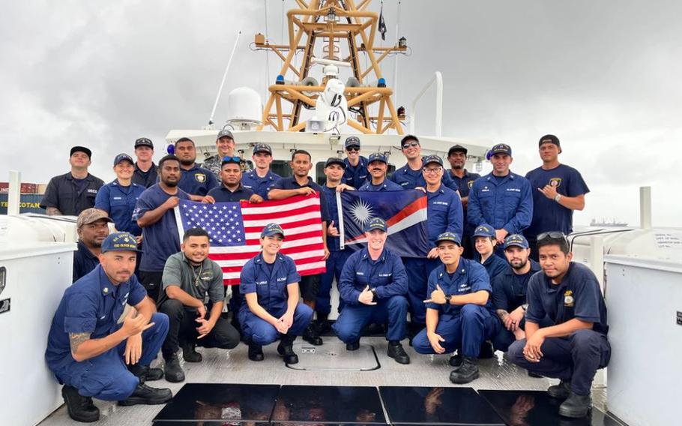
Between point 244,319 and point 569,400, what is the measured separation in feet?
8.63

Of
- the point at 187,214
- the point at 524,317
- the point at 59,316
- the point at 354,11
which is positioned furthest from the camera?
the point at 354,11

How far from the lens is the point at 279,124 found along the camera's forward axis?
10.4 meters

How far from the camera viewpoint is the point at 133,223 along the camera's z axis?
4.83 meters

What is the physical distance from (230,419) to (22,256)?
156 cm

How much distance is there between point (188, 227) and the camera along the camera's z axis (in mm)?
4547

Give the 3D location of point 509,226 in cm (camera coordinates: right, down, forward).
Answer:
(169, 14, 459)

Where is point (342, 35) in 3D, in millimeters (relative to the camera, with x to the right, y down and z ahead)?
(32, -5027, 12914)

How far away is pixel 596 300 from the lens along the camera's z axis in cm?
307

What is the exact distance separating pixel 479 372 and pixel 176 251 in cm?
296

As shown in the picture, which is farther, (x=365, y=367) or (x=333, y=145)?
(x=333, y=145)

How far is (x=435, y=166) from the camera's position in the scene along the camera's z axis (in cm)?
475

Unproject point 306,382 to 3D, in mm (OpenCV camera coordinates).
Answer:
(-263, 1282, 3439)

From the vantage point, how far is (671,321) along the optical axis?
2.65 metres

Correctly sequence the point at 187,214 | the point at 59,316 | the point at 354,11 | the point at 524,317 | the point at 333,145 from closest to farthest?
the point at 59,316 → the point at 524,317 → the point at 187,214 → the point at 333,145 → the point at 354,11

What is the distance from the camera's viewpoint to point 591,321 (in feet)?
10.1

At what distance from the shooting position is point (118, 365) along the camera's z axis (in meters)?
2.98

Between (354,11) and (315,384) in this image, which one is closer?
(315,384)

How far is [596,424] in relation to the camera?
2.95 meters

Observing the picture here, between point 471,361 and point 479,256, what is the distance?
4.30 ft

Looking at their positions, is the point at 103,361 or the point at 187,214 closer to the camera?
the point at 103,361

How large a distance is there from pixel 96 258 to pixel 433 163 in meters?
3.24

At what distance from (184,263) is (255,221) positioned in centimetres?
111
